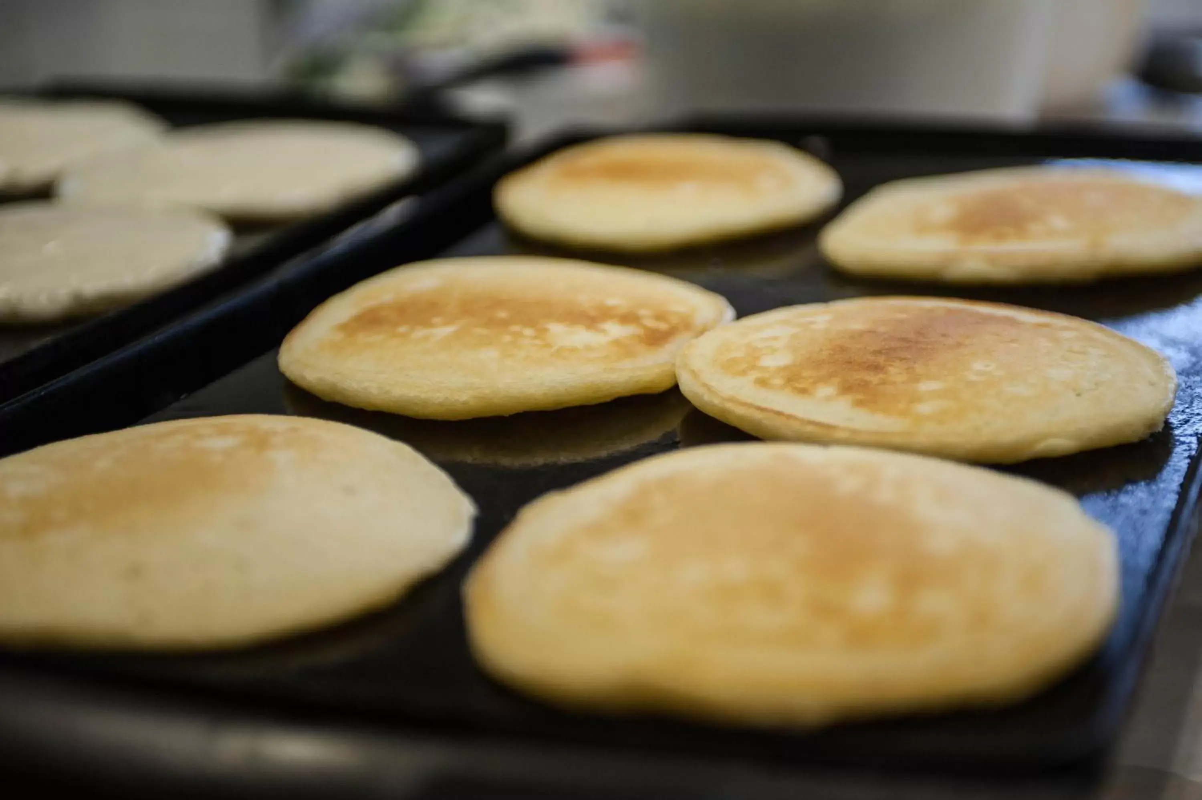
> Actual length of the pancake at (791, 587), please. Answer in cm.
Approximately 11.3 centimeters.
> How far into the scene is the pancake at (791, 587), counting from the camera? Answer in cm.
Approximately 30.9 centimeters.
